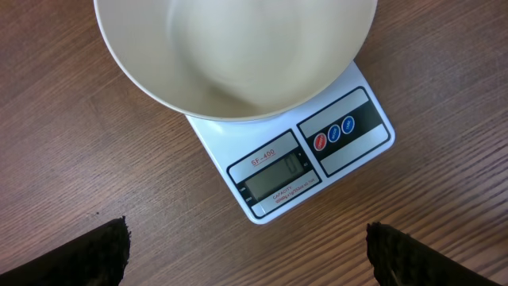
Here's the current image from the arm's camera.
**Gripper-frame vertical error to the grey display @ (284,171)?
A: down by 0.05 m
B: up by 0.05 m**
A

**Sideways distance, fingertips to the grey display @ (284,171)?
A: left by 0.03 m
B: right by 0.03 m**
B

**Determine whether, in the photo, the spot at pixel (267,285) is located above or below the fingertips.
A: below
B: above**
A

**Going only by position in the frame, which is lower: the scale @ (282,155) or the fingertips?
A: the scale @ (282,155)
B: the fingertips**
B

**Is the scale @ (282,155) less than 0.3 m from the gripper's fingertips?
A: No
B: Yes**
B

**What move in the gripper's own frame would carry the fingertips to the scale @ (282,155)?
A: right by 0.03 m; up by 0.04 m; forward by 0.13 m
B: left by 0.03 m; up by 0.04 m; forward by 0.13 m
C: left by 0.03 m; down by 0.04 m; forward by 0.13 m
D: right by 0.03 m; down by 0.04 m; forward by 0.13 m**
D

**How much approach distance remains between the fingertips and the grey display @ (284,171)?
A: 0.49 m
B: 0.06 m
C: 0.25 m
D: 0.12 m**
D

